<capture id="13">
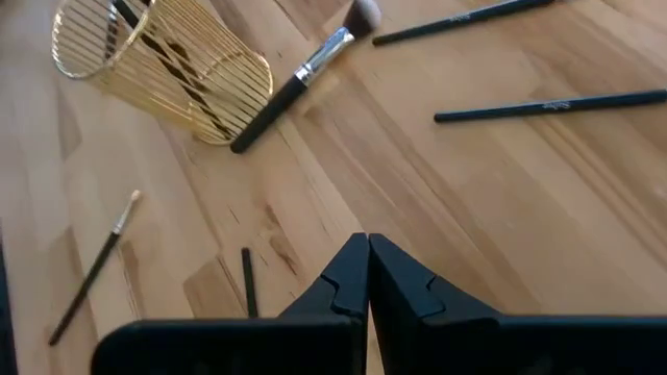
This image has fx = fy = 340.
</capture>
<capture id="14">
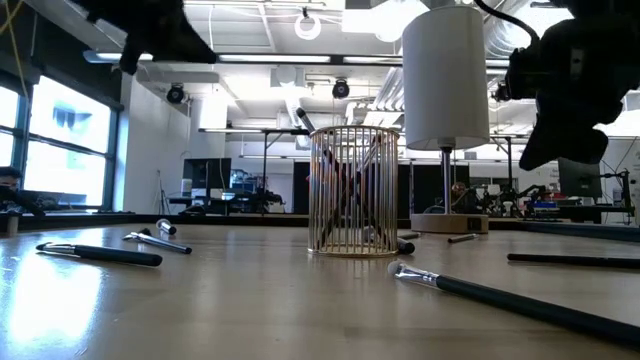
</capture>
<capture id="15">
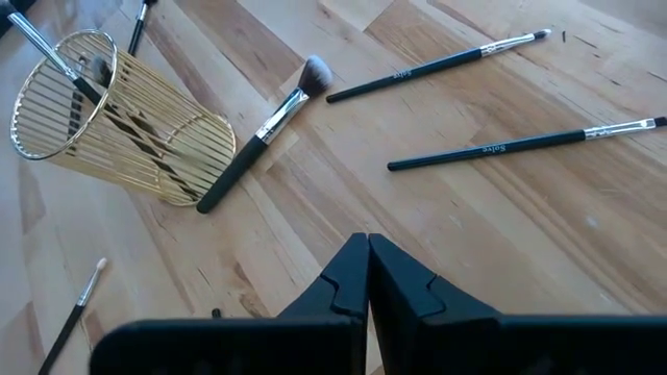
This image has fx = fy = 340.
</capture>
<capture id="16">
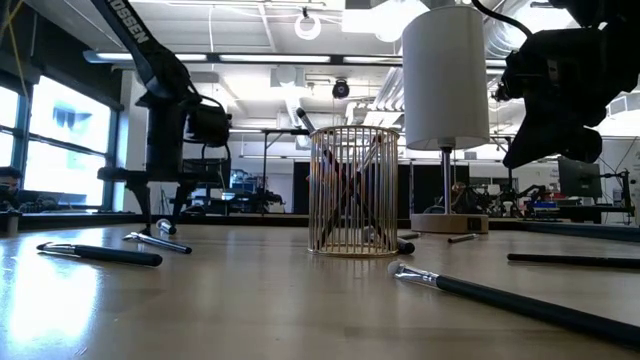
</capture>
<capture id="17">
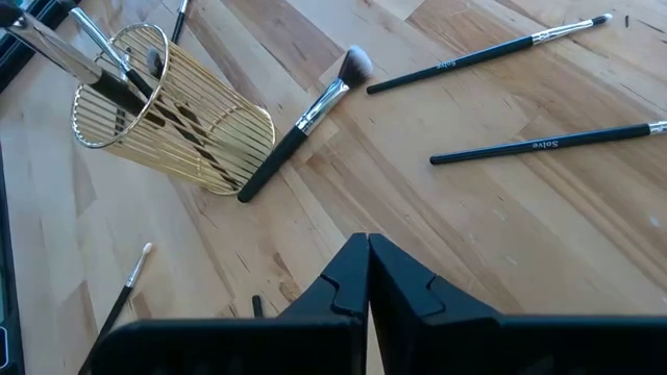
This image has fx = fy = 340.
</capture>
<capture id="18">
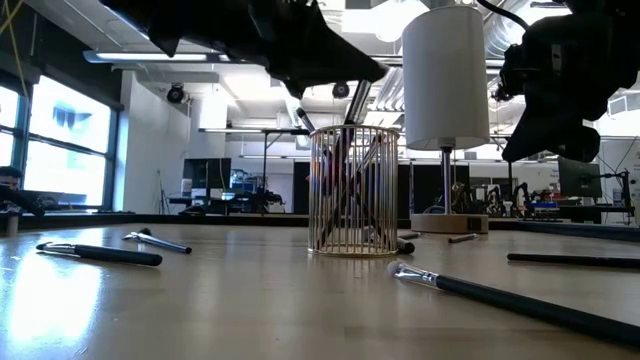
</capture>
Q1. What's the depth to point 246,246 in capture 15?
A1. 23 centimetres

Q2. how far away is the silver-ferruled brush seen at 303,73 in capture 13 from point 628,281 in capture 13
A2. 21 centimetres

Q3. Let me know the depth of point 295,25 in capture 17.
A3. 29 centimetres

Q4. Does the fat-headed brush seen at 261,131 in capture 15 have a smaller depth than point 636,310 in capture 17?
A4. no

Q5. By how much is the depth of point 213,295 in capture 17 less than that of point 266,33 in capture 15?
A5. 4 centimetres

